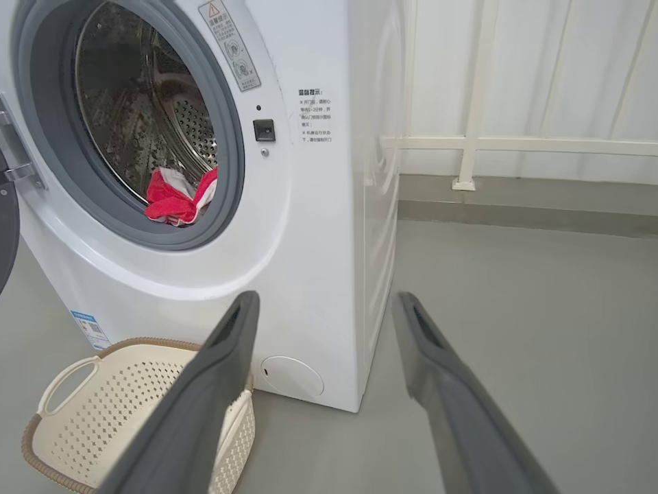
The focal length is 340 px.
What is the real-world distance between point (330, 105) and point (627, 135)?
1.138 meters

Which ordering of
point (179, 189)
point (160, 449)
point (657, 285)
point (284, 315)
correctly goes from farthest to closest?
point (657, 285) > point (179, 189) > point (284, 315) > point (160, 449)

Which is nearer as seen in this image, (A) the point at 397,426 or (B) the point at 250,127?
(B) the point at 250,127

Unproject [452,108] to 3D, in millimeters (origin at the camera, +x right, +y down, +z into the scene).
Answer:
(388, -436, 1077)

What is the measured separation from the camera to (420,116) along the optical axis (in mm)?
1114

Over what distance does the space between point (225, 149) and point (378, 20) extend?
8.40 inches

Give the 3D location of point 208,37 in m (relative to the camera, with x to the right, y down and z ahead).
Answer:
(-0.118, -0.204, 0.320)

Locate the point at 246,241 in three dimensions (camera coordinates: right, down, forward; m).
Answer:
(-0.110, -0.007, 0.443)

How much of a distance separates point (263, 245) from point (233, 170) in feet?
0.332

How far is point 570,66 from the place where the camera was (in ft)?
3.139

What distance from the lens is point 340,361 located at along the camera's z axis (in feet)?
1.606

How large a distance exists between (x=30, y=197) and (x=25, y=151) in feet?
0.253

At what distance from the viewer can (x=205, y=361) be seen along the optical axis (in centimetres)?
7.2

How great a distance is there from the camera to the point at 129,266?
1.772ft

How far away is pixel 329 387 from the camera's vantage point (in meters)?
0.532

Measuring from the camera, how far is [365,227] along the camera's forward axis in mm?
433

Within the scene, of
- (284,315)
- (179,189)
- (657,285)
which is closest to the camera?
(284,315)

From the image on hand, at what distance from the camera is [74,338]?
776mm

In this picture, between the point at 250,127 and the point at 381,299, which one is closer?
the point at 250,127

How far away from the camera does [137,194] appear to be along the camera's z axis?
1.831ft

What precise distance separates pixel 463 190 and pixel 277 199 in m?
0.887

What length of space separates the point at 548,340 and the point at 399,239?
466 millimetres

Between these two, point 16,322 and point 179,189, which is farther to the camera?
point 16,322
